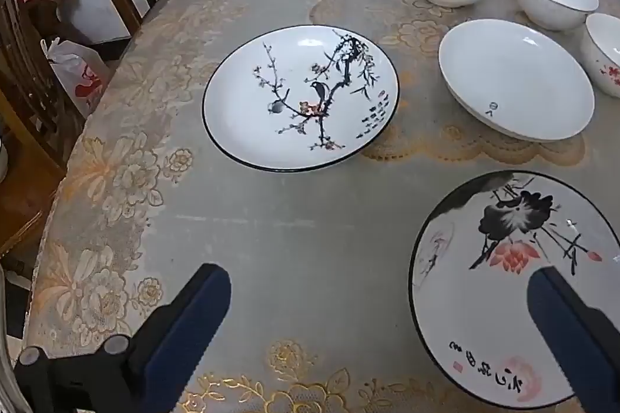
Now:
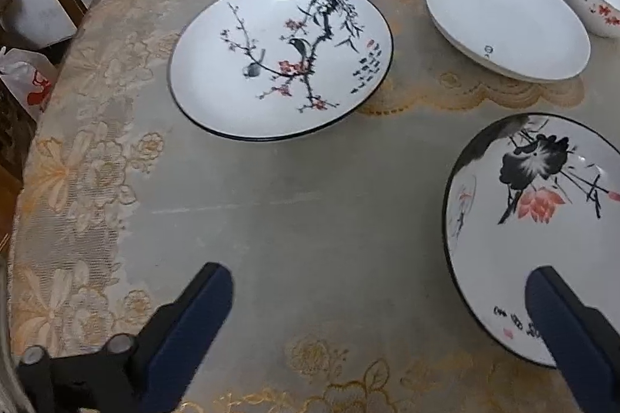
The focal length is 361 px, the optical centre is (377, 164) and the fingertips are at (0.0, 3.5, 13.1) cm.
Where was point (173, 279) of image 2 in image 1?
[183, 274]
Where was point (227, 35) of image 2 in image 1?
[259, 72]
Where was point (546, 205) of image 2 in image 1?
[520, 257]
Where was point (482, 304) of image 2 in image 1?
[439, 338]
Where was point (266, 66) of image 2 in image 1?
[288, 104]
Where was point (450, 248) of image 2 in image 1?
[414, 285]
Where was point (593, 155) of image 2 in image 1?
[576, 215]
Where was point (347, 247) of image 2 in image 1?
[331, 271]
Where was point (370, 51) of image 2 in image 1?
[380, 101]
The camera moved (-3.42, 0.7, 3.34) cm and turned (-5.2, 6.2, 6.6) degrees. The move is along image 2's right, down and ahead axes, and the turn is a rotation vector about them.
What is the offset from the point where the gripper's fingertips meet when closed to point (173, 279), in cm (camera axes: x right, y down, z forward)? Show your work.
Same point in image 1: (183, 274)
Lens distortion: large, but it has little effect on this depth
Corrected for the turn = (183, 274) rotated by (5.2, -6.2, -6.6) degrees = (149, 269)
Parallax in x = 149 − 173 = -24 px
Pixels from centre = 149 − 377 = -228 px
Depth = (focal length × move right − pixels from centre × move ahead) ÷ parallax = (361 × (-3.42) − (-228) × 3.34) ÷ (-24) = (-1234.62 − (-761.52)) ÷ (-24) = -473.1 ÷ (-24) = 19.7 cm
Right of the camera ≈ -13.1 cm
Down from the camera ≈ 7.5 cm
From the fingertips = (right, down, depth) − fingertips = (-13.1, 7.5, 19.7) − (0.0, 3.5, 13.1) = (-13.1, 4.0, 6.6) cm
Between the fingers? no
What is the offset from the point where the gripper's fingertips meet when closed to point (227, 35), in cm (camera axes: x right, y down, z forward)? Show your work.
Same point in image 1: (259, 72)
Lens distortion: too large to triangulate
Estimated depth ≈ 28.7 cm
Right of the camera ≈ -13.3 cm
Down from the camera ≈ -11.5 cm
From the fingertips = (right, down, depth) − fingertips = (-13.3, -11.5, 28.7) − (0.0, 3.5, 13.1) = (-13.3, -15.0, 15.6) cm
Between the fingers? no
